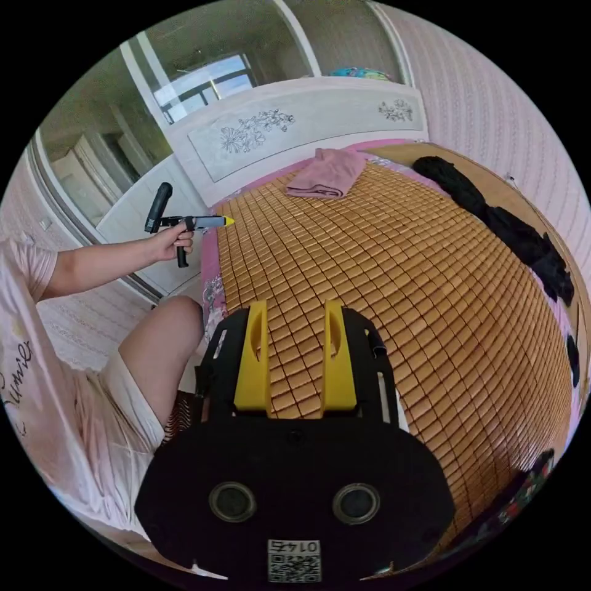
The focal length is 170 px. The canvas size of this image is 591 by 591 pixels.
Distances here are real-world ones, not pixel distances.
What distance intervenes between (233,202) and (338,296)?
0.753 metres

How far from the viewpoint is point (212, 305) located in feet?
1.427

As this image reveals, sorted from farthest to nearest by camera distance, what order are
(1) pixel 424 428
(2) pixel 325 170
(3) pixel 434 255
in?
(2) pixel 325 170
(3) pixel 434 255
(1) pixel 424 428

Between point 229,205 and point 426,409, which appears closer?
point 426,409

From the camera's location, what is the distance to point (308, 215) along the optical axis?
1.715 feet

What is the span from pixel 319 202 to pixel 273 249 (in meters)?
0.261

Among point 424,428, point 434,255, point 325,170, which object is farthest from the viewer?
point 325,170

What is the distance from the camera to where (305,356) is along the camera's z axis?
0.995 ft

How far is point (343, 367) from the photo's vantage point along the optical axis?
0.073m

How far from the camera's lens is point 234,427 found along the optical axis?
46 millimetres

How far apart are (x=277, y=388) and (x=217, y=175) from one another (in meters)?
1.057

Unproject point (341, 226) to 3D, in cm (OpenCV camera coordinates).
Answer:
(12.6, -21.2, 45.4)

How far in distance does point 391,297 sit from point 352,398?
30.8cm

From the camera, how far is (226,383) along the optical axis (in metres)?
0.065

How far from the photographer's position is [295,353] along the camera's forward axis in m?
0.311

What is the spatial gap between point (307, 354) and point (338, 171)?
700 mm

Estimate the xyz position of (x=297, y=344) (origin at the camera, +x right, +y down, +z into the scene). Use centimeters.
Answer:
(0.0, 7.9, 31.9)

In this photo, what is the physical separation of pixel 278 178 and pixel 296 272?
0.676 m

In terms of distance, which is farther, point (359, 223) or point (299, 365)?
point (359, 223)

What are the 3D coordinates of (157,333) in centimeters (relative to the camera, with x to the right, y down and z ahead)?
(-37.3, 8.4, 37.4)

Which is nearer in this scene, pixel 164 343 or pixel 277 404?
pixel 277 404

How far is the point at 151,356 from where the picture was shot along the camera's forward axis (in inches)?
13.38

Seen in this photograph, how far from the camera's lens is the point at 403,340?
10.61 inches
